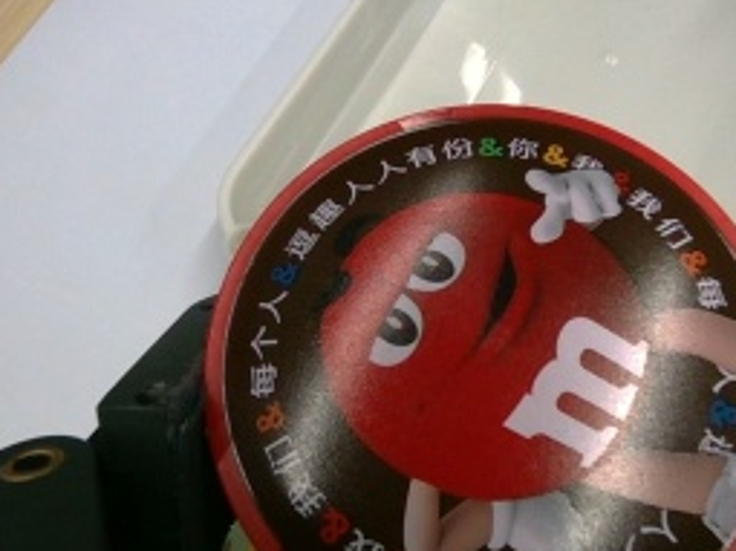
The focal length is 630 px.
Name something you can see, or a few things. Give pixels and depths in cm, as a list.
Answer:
- round tin (500, 376): 6.9 cm
- cream-white tray (676, 73): 26.8 cm

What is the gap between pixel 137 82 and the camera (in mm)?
335

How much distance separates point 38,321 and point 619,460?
11.16 inches

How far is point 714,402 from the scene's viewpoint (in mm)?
65

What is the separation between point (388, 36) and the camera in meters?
0.300

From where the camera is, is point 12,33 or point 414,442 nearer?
point 414,442

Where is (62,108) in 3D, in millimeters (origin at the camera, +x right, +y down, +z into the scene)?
(-157, -86, 339)

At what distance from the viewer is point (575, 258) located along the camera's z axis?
72mm

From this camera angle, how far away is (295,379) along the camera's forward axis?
7.2cm

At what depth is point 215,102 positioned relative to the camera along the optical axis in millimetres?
319

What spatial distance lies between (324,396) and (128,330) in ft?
0.752

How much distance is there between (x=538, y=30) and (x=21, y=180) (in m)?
0.263

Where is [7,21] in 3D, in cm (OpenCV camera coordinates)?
(-20.9, -14.8, 38.6)

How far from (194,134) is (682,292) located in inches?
11.05

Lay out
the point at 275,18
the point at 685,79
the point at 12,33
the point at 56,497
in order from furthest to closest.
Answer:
the point at 12,33 > the point at 275,18 > the point at 685,79 > the point at 56,497

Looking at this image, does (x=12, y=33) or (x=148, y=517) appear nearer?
(x=148, y=517)

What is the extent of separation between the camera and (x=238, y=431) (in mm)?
71

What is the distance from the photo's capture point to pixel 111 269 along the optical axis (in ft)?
0.959
